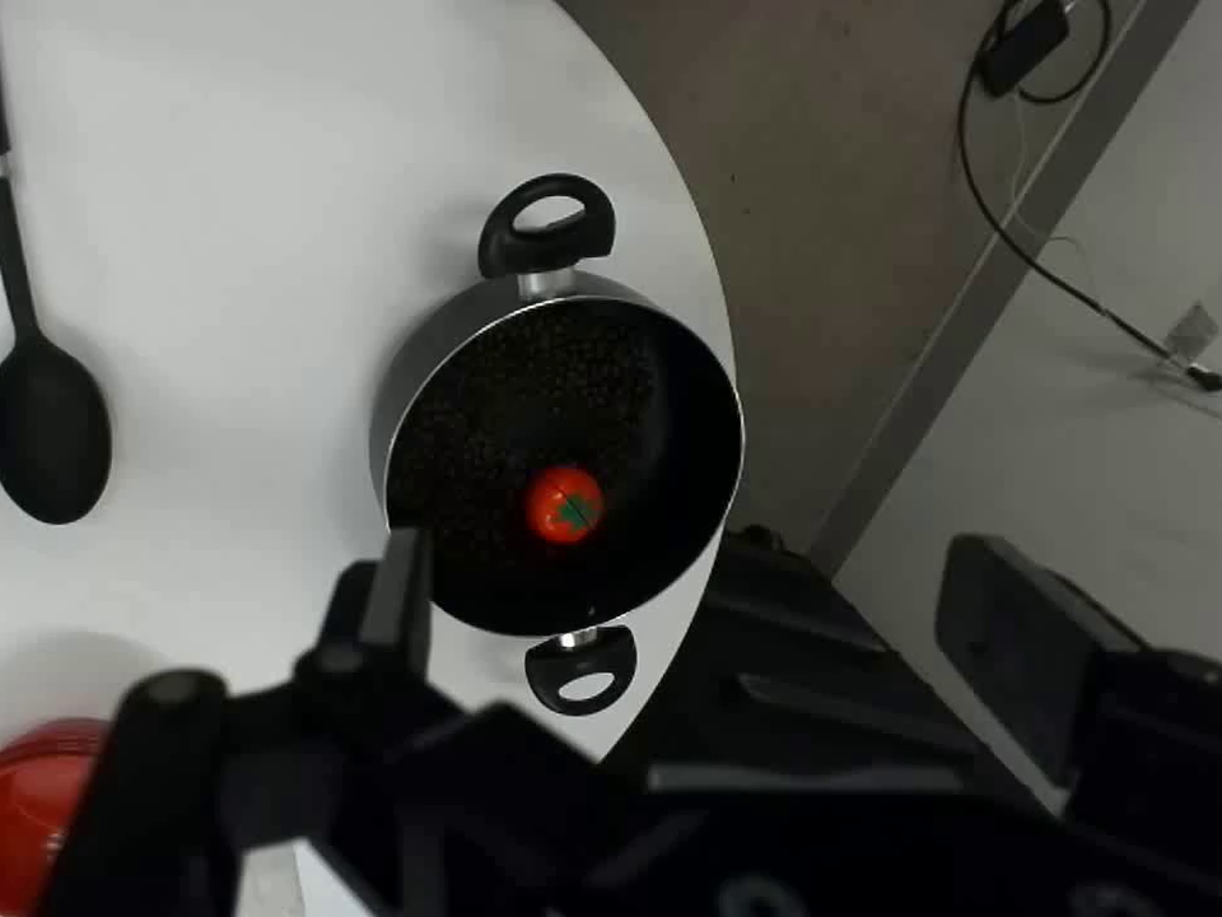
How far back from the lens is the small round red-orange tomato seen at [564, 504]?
688mm.
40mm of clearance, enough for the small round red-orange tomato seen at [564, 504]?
Nope.
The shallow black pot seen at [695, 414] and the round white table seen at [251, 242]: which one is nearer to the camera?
The round white table.
